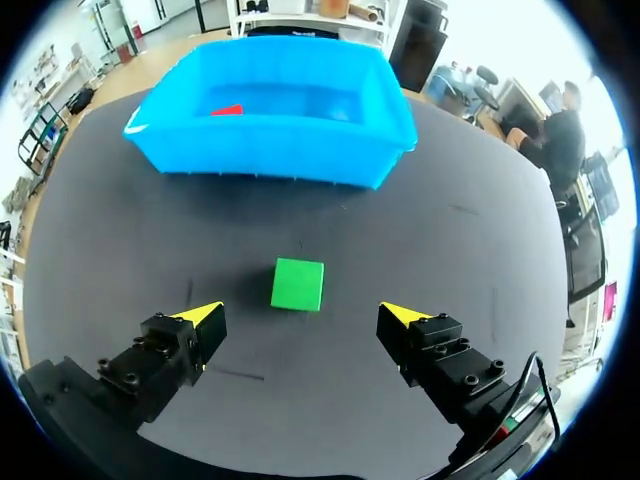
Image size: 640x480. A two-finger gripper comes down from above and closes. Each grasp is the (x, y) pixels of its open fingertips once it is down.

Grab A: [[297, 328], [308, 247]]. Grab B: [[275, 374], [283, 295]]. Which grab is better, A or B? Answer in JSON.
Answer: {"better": "A", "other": "finger_hits_object"}

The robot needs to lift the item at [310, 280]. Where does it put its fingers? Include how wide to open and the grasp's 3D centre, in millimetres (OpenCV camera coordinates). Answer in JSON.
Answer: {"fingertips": [[261, 284], [335, 288]], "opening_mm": 52, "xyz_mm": [-7, 38, 146]}

